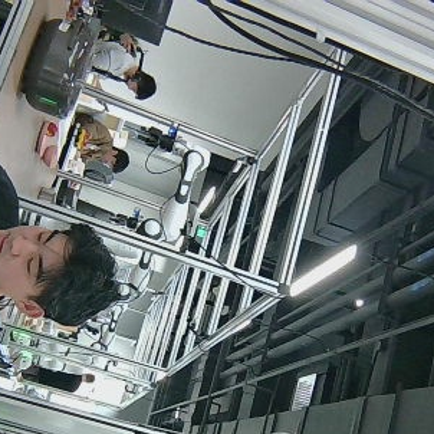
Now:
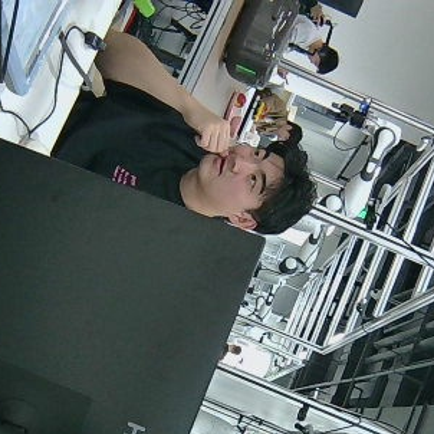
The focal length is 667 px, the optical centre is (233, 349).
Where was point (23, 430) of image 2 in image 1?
out of view
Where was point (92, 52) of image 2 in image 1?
out of view
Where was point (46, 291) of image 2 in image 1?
out of view
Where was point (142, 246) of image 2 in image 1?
out of view
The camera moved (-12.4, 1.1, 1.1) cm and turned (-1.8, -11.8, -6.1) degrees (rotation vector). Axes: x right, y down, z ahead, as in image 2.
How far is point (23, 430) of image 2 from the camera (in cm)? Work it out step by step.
Same point in image 1: out of view, so can't triangulate
Estimated depth ≈ 64.0 cm
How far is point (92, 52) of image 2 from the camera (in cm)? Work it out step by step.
Same point in image 1: out of view, so can't triangulate
Estimated depth ≈ 118.6 cm
